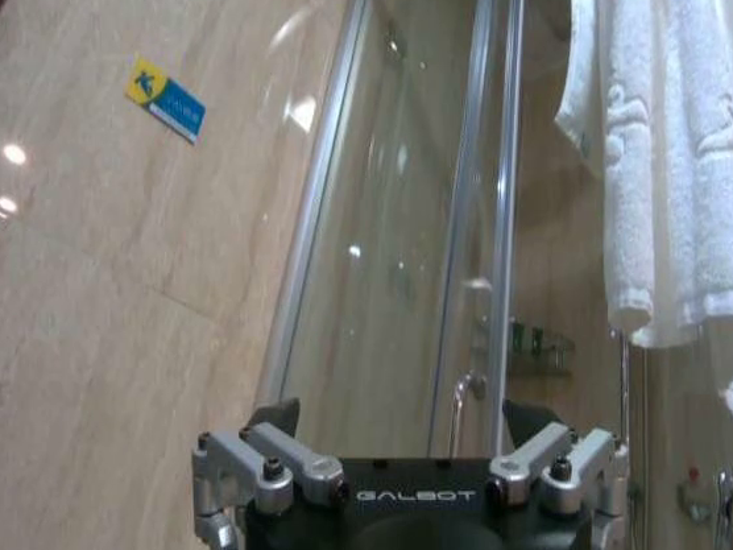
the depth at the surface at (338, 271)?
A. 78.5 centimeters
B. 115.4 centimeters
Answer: A.
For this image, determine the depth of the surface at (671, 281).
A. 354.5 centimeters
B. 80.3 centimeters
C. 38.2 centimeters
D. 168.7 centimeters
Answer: C.
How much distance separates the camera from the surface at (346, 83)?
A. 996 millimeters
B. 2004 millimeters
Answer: A.
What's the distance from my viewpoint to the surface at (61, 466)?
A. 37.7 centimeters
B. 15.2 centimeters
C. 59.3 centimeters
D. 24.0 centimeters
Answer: C.
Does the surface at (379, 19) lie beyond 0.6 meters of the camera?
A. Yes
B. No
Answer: A.
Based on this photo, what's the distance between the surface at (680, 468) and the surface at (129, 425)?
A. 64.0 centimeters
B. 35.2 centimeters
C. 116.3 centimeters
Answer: C.
